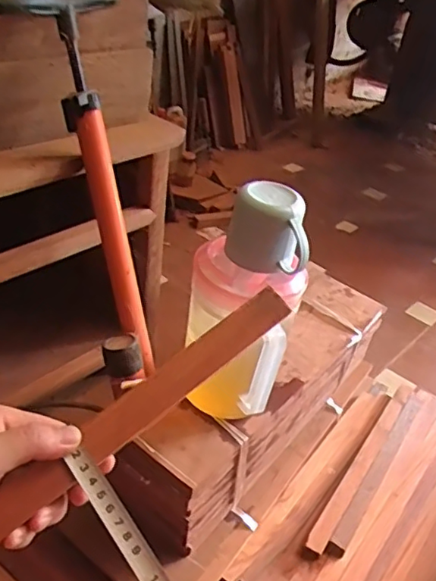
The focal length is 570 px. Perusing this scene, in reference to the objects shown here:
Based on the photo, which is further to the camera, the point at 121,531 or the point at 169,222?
the point at 169,222

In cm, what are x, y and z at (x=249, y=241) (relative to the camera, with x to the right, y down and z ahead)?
(3.4, -5.4, 62.4)

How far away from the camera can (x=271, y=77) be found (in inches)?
95.13

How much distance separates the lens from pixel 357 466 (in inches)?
36.72

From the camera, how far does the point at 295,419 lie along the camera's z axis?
89.0 cm

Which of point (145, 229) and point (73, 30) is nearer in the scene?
point (73, 30)

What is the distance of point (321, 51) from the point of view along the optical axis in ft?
7.458

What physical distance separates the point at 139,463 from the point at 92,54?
538mm

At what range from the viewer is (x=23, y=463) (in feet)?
1.125

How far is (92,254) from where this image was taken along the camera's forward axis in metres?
0.897

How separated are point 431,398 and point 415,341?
279 mm

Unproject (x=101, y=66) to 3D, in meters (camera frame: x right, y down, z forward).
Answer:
(-0.161, -0.310, 0.788)

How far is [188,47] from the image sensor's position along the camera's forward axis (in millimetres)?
1890

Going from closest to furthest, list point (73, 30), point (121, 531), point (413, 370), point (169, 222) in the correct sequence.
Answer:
point (121, 531), point (73, 30), point (413, 370), point (169, 222)

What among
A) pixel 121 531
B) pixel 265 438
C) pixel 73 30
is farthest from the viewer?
pixel 265 438

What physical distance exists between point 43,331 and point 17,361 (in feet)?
0.242

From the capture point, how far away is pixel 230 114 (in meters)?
2.115

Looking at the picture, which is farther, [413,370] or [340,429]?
[413,370]

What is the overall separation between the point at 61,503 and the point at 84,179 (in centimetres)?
52.0

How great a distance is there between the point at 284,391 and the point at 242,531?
213mm

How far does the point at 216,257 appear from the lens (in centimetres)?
68.0

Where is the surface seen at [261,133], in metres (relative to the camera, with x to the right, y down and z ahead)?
(0.171, -0.622, 2.273)

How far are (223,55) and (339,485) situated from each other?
65.58 inches
